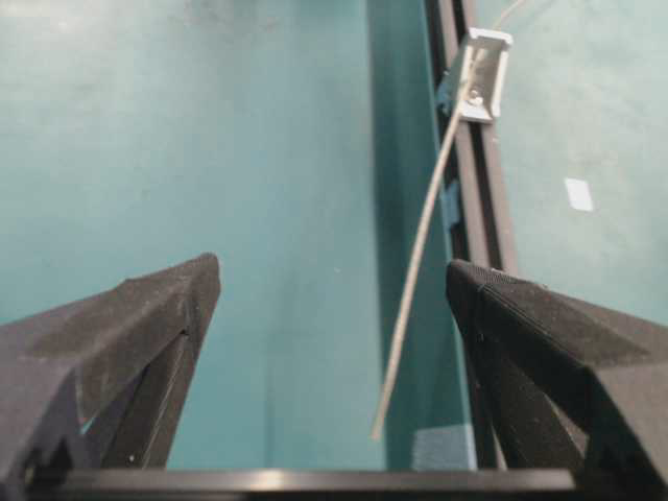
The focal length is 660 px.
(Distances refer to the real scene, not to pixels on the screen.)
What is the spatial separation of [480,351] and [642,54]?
334 mm

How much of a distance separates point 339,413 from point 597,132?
0.710 feet

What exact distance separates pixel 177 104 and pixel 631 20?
292mm

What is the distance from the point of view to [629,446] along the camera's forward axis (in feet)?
0.259

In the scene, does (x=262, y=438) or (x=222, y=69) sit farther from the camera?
(x=222, y=69)

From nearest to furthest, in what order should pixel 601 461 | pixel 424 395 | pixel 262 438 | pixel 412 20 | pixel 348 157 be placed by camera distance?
pixel 601 461 → pixel 262 438 → pixel 424 395 → pixel 348 157 → pixel 412 20

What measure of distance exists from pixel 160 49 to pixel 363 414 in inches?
7.87

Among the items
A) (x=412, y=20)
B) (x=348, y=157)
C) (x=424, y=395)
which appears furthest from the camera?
(x=412, y=20)

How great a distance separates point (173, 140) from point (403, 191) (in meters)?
0.107

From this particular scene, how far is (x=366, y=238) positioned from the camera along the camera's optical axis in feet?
0.955

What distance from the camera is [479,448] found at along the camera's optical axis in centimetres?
22.6

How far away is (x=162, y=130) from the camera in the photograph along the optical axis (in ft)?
0.982

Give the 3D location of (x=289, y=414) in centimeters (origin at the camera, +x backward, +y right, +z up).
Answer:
(-24.5, -1.2, -6.2)

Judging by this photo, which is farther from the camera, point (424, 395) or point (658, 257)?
point (658, 257)

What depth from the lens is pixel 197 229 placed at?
0.910 feet

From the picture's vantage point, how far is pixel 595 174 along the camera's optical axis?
33.9cm

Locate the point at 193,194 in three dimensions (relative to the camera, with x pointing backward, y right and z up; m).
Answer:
(-0.286, -0.055, 0.022)

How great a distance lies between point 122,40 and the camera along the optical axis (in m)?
0.323

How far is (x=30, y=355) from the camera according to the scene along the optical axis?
0.096 meters

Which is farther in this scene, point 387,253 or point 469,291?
point 387,253

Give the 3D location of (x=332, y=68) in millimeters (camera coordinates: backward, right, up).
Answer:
(-341, 5, 91)

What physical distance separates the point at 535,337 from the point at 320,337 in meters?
0.159

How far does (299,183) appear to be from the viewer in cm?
29.9
